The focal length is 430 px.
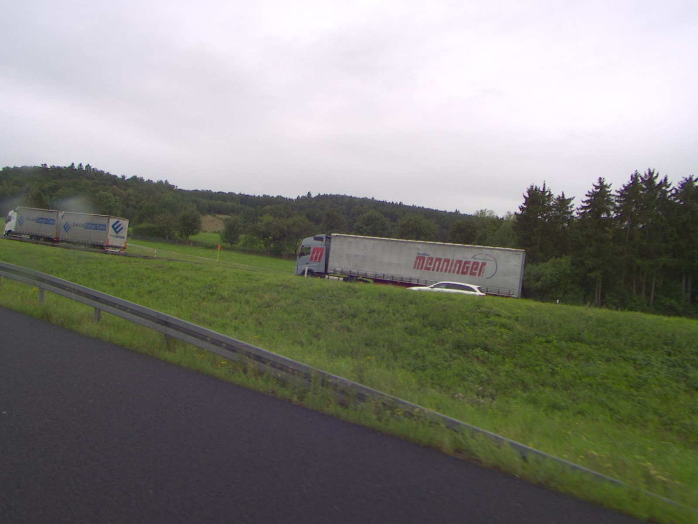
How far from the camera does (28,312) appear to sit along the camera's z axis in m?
8.04

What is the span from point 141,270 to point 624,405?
13947mm

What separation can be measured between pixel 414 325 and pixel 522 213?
61614 mm

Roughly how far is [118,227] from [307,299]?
4217 cm

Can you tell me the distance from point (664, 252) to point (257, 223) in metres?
60.0

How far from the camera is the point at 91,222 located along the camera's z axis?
155ft

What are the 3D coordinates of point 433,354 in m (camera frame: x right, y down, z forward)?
(1.65, 1.75, 8.49)

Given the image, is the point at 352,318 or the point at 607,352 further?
the point at 352,318

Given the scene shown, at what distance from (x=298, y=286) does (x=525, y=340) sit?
659 cm

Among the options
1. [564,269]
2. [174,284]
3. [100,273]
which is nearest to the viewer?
[174,284]

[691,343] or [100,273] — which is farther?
[100,273]

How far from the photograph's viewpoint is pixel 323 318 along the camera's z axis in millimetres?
9893

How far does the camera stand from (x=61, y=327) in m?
7.17

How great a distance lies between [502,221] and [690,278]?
30299 millimetres

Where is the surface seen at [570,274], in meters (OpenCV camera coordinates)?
(25.56, 1.46, 50.82)

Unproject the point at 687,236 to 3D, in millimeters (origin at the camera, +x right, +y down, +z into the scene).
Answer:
(40038, -2912, 52685)

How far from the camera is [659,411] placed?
21.6 ft

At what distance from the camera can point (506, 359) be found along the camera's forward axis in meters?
8.37

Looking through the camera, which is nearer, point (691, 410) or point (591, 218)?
point (691, 410)

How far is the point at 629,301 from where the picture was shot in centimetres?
5056

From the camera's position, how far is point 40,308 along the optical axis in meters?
8.00

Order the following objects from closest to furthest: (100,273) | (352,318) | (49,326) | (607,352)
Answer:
(49,326)
(607,352)
(352,318)
(100,273)

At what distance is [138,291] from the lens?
12.4m
